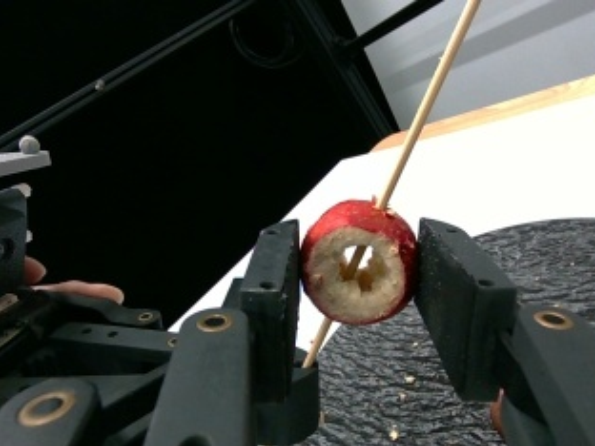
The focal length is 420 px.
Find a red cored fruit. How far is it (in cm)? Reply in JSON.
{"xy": [361, 300], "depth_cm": 8.8}
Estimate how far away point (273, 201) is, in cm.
149.6
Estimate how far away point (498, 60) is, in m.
1.405
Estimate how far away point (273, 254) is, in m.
0.084
